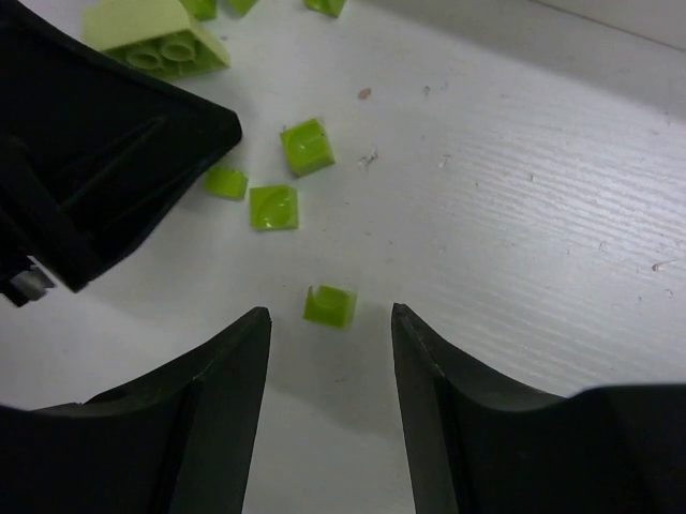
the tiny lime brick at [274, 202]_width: 1.8 centimetres
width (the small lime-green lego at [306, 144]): 1.7 centimetres
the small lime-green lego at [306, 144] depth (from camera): 16.5 centimetres
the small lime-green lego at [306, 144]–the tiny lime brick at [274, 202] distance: 2.6 centimetres
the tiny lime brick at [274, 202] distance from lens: 16.8 centimetres
